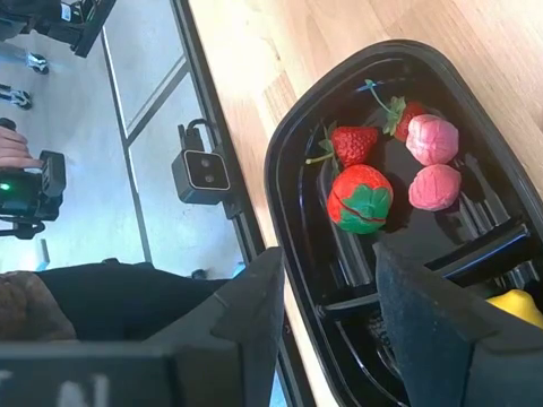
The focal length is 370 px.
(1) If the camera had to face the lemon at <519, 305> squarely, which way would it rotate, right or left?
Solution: right
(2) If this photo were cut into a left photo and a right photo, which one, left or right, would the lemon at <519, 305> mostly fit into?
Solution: right
